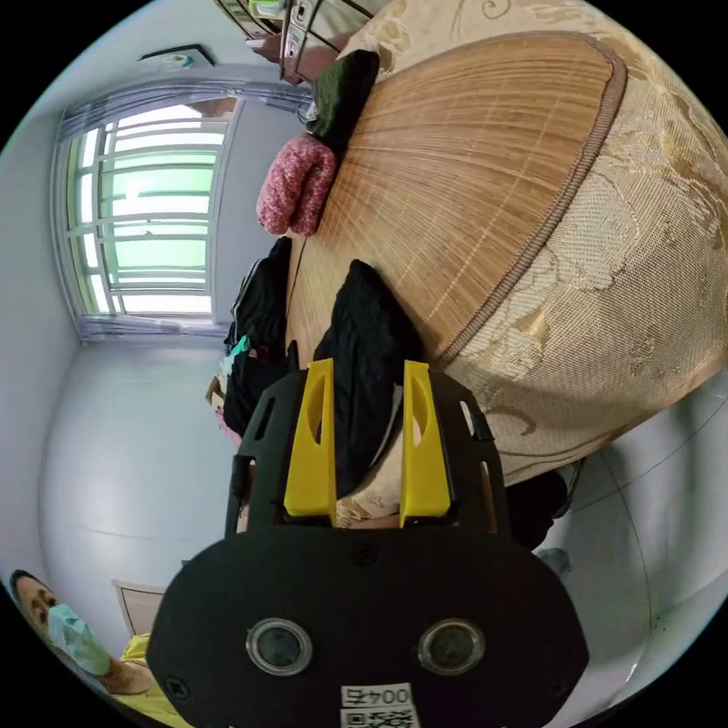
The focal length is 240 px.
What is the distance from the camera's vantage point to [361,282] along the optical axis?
265mm

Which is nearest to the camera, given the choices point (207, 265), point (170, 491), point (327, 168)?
point (327, 168)

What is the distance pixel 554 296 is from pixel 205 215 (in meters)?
2.676

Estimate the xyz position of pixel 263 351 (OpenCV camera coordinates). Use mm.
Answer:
(-422, -54, 953)

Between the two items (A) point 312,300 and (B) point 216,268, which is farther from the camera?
(B) point 216,268

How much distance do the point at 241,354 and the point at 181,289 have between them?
2.256 m

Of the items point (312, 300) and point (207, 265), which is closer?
point (312, 300)

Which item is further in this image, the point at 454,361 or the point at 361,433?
the point at 361,433

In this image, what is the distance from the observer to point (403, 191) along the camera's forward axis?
0.248 metres

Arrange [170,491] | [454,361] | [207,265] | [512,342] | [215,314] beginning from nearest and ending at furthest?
1. [512,342]
2. [454,361]
3. [170,491]
4. [207,265]
5. [215,314]

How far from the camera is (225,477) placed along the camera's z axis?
1773mm

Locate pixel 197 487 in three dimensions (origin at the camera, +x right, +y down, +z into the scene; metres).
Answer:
(-1.464, 1.056, 1.607)

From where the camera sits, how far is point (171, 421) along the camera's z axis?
1849 millimetres

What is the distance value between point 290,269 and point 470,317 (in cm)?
97.2

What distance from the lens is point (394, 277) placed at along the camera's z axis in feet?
0.851

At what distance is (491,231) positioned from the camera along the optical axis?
0.144m

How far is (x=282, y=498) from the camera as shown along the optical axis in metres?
0.061

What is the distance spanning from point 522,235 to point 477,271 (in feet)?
0.140

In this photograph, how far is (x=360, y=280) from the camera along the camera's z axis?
0.268 metres

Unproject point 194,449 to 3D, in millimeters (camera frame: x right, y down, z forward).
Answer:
(-1578, 778, 1798)

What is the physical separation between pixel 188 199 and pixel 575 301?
2738 millimetres

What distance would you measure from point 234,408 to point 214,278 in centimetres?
205.2

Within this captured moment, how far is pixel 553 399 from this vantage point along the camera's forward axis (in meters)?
0.121
